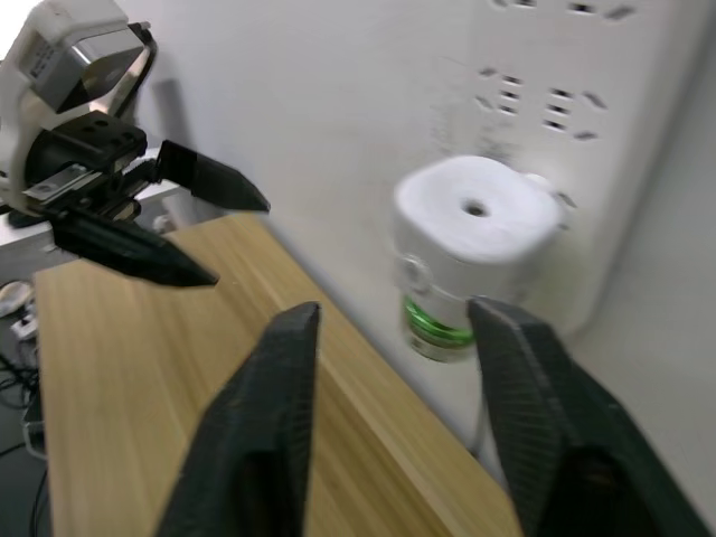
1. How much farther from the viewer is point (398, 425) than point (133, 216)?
0.111 m
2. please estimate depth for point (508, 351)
0.079 m
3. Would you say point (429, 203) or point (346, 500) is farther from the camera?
Point (346, 500)
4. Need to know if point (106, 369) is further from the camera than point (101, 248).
Yep
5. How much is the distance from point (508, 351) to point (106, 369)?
0.452 m
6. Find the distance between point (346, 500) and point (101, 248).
0.246 m
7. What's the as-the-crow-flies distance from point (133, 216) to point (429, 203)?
0.189 m
